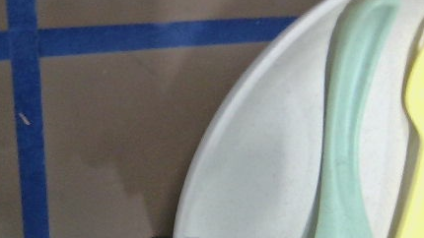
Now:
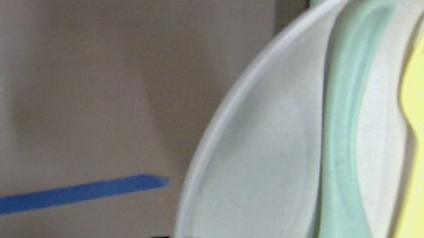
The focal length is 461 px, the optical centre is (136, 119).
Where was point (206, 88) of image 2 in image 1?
out of view
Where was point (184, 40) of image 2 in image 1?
out of view
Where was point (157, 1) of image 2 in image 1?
out of view
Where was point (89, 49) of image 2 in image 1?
out of view
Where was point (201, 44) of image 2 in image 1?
out of view
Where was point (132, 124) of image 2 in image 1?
out of view
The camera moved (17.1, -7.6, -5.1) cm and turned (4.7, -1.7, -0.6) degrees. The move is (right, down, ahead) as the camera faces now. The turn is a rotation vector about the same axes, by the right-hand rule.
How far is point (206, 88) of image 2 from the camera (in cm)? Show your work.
In image 1: out of view, so can't triangulate
Estimated depth: about 27.7 cm
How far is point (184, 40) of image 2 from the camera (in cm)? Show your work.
In image 1: out of view, so can't triangulate
Estimated depth: about 26.7 cm
